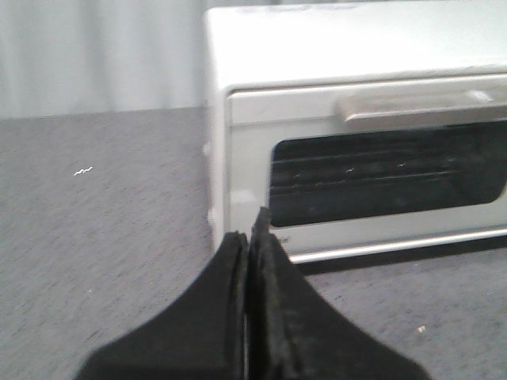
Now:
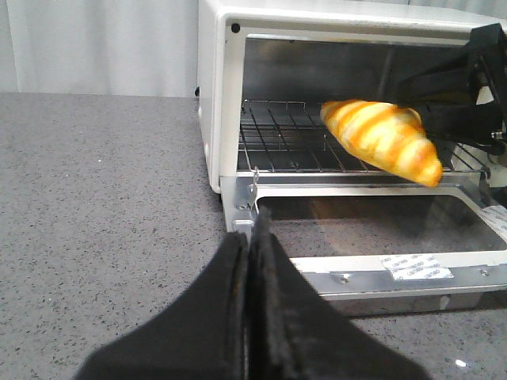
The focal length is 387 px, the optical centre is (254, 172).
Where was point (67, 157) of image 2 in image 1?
[68, 208]
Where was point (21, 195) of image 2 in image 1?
[19, 271]
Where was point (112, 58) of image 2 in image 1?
[111, 73]
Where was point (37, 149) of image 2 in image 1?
[36, 199]
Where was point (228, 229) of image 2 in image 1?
hidden
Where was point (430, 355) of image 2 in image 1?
out of view
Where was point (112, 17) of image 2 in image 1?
[106, 29]
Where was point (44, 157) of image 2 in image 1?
[43, 211]
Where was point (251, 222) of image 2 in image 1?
hidden
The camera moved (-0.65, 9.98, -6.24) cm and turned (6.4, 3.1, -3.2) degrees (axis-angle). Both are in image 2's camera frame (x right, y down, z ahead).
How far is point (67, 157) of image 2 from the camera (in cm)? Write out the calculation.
Match in image 1: (68, 208)
Lens distortion: small
Without the rotation = (68, 208) rotated by (-6.4, -3.1, 3.2) degrees = (35, 242)
Parallax in y = 242 - 157 = 85 px
Pixels from centre = 242 - 172 = 70 px
Depth = (focal length * move down - pixels from centre * move ahead) / parallax = (387 * 9.98 - 70 * (-6.24)) / 85 = (3862.26 - (-436.8)) / 85 = 4299.06 / 85 = 50.6 cm
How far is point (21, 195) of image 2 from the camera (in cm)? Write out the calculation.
Match in image 1: (19, 271)
Lens distortion: small
Without the rotation = (19, 271) rotated by (-6.4, -3.1, 3.2) degrees = (-26, 308)
Parallax in y = 308 - 195 = 113 px
Pixels from centre = 308 - 172 = 136 px
Depth = (focal length * move down - pixels from centre * move ahead) / parallax = (387 * 9.98 - 136 * (-6.24)) / 113 = (3862.26 - (-848.64)) / 113 = 4710.9 / 113 = 41.7 cm
